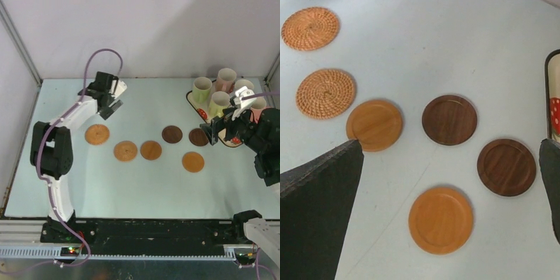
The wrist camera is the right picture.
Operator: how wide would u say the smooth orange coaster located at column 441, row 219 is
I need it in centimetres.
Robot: Close to 9.1 cm.
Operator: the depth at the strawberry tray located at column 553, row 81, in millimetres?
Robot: About 538 mm from the camera.
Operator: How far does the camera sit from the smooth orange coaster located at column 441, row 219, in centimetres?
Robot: The depth is 42.7 cm.
